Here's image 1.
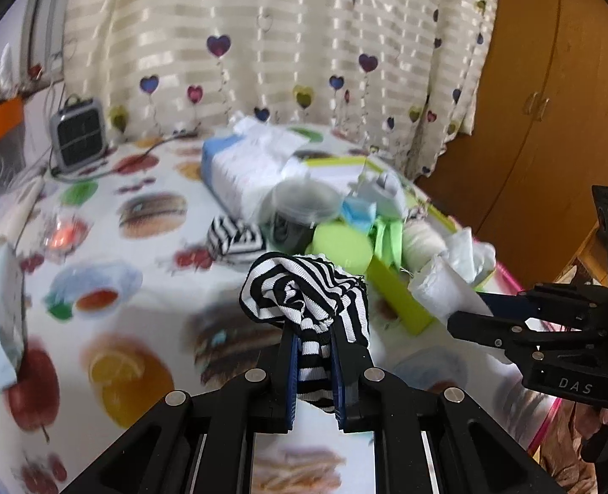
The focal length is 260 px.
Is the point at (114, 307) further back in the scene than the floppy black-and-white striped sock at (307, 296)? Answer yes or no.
yes
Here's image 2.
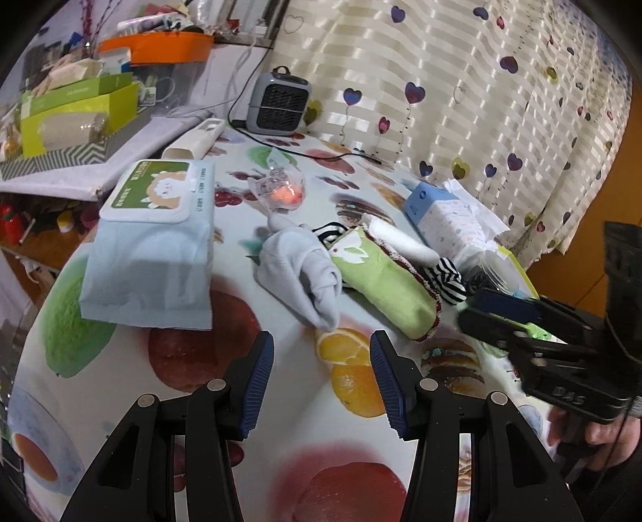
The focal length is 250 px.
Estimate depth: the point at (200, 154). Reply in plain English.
The point at (200, 154) sits 270mm from the camera.
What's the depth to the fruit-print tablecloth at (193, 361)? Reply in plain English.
The distance between the lens and the fruit-print tablecloth at (193, 361) is 138mm.
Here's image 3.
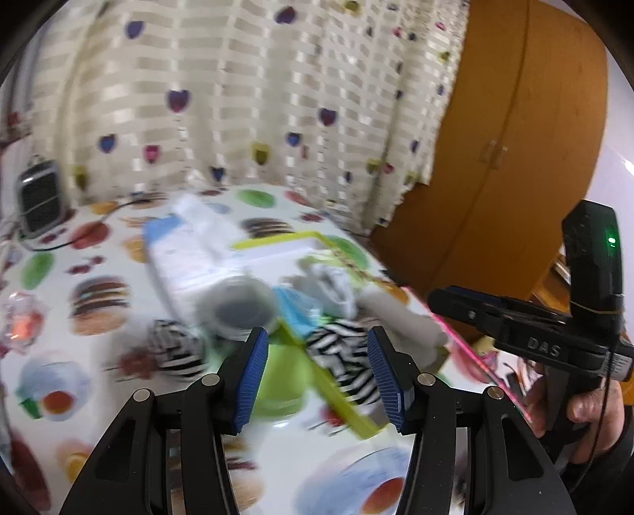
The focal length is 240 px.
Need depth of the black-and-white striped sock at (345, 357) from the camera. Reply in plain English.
The black-and-white striped sock at (345, 357) appears at a camera distance of 204mm.
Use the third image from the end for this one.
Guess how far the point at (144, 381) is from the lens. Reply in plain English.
The depth of the point at (144, 381) is 148mm.
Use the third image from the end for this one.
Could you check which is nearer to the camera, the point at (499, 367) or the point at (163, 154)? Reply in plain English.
In the comparison between the point at (499, 367) and the point at (163, 154), the closer to the camera is the point at (499, 367).
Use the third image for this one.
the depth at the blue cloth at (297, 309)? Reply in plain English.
From the lens, the blue cloth at (297, 309) is about 242mm away.
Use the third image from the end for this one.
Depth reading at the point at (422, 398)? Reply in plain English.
The photo places the point at (422, 398) at a depth of 67mm.
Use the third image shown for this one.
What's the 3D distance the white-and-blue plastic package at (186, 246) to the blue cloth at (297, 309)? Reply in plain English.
A string stretched from the white-and-blue plastic package at (186, 246) to the blue cloth at (297, 309) would measure 133mm.
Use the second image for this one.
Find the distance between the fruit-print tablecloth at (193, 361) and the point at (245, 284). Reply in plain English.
The Euclidean distance from the fruit-print tablecloth at (193, 361) to the point at (245, 284) measures 76mm.
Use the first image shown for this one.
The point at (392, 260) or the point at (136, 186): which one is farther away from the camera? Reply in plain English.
Comparing the point at (136, 186) and the point at (392, 260), the more distant object is the point at (136, 186).
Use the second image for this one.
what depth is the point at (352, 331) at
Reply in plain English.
The point at (352, 331) lies at roughly 196mm from the camera.
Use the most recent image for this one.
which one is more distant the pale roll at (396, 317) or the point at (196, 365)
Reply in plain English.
Between the point at (196, 365) and the pale roll at (396, 317), the one that lies farther from the camera is the pale roll at (396, 317).
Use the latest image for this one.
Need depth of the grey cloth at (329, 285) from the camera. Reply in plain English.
From where the picture was taken, the grey cloth at (329, 285) is about 239mm away.
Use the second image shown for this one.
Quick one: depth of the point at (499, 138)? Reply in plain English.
The z-distance from the camera to the point at (499, 138) is 531mm.
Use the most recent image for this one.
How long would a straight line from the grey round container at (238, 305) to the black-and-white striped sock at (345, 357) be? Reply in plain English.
Straight-line distance, the grey round container at (238, 305) to the black-and-white striped sock at (345, 357): 104mm.
